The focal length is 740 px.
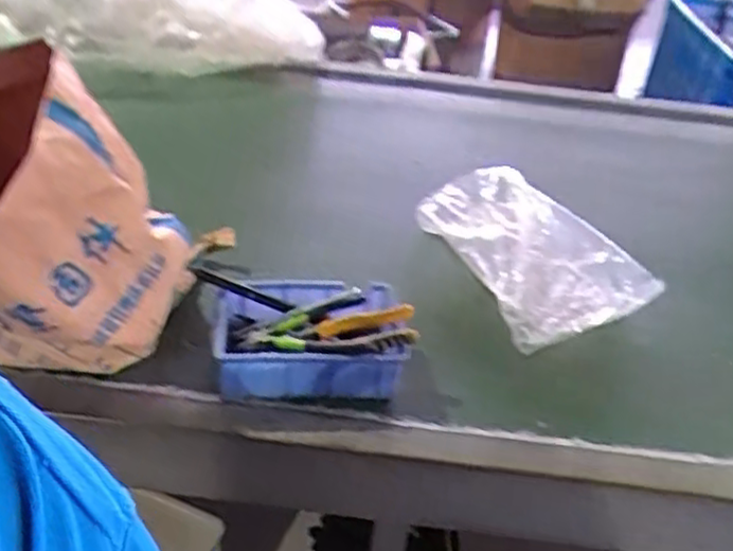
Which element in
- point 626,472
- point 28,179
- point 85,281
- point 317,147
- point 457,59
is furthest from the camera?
point 457,59

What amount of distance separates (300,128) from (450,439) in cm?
66.8

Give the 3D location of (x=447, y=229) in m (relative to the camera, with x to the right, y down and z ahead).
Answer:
(0.119, -0.068, 1.087)

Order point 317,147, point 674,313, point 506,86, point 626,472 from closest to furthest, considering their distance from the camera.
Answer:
point 626,472
point 674,313
point 317,147
point 506,86

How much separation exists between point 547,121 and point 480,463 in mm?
750

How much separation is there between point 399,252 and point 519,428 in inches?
16.67

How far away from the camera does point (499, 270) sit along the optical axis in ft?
3.29

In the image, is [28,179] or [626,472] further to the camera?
[626,472]

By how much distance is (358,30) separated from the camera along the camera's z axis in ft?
4.67

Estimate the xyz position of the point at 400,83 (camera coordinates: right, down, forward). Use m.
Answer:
(0.058, -0.321, 1.241)

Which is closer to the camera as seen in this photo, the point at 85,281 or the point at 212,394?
the point at 85,281

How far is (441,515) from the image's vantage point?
0.75 metres

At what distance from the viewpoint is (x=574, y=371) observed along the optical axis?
35.38 inches

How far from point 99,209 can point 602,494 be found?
0.55 meters

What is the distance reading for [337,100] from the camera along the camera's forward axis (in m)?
1.20

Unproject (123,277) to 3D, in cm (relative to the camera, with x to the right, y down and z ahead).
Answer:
(-23.2, 0.2, 70.7)

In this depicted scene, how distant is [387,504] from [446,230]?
460mm

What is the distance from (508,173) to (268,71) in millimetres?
457

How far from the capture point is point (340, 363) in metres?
0.76

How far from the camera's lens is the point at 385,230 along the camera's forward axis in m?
1.17

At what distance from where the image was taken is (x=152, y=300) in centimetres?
74.4

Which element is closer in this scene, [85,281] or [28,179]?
[28,179]

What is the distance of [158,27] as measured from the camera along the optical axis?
4.567 feet
